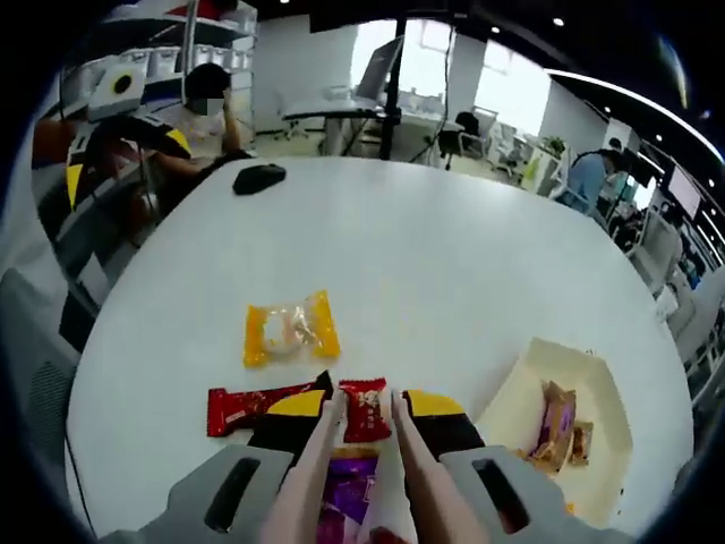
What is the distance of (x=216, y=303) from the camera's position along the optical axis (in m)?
0.192

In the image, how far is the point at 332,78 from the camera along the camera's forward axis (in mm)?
2955

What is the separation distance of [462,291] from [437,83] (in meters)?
4.662

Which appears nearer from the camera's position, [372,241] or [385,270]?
[385,270]

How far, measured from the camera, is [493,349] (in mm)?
187

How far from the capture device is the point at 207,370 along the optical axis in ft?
0.485

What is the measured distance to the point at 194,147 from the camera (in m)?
0.772

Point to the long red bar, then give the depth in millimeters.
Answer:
[244, 409], 124 millimeters

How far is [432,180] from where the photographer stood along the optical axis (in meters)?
0.446

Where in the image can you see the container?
[597,392]

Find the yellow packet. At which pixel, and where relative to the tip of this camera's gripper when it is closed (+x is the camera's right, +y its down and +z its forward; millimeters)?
(291,329), offset (-66, -19, 39)

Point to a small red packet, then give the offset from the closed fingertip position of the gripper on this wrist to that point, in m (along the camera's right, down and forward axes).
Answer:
(365,411), offset (-0.012, 0.028, 0.008)

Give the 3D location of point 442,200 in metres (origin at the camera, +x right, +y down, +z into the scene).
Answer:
(0.131, -0.138, 0.383)

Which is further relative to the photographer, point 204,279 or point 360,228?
point 360,228

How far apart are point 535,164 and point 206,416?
4.061m

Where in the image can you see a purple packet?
[346, 499]

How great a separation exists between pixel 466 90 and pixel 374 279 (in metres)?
4.878

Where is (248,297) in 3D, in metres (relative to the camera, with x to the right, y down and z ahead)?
(-0.108, 0.016, 0.202)

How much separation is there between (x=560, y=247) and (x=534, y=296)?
0.684 ft

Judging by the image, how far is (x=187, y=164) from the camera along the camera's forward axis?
73.8 centimetres

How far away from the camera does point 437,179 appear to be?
45.7 cm

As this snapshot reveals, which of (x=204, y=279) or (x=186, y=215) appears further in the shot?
(x=186, y=215)
